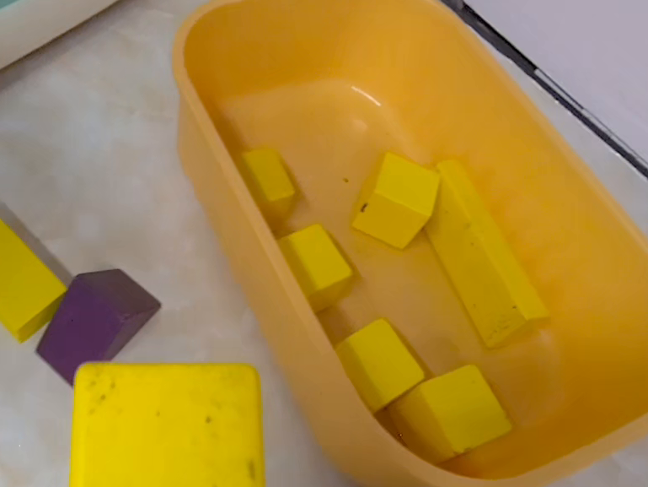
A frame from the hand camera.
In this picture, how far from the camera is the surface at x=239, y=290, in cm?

28.8 centimetres or so.

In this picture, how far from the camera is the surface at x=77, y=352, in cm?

22.7 centimetres or so.

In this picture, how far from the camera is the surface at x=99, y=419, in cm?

7.7 centimetres or so.

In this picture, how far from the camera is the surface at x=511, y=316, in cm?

30.1 centimetres or so.

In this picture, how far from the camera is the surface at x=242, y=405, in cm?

8.5 centimetres or so.

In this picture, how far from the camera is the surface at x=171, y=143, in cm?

32.3 centimetres or so.

